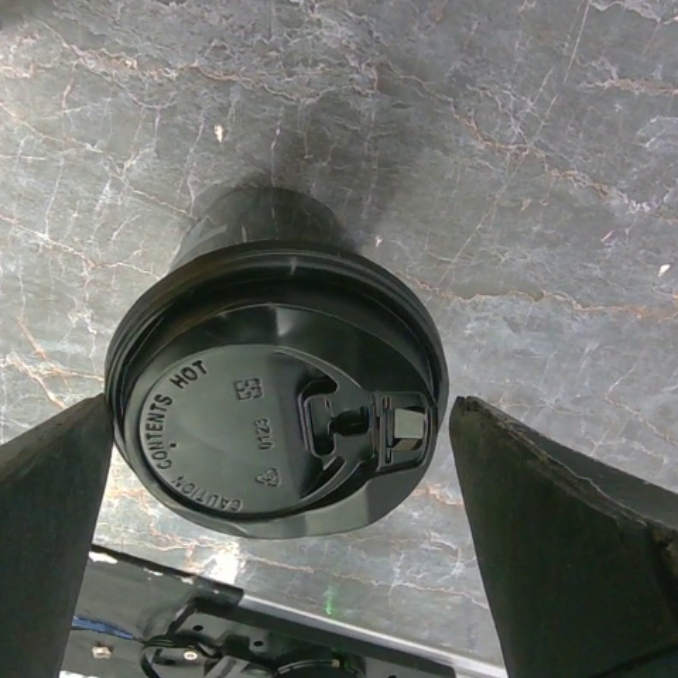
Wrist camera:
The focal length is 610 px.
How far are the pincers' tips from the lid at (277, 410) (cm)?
approx 0.8 cm

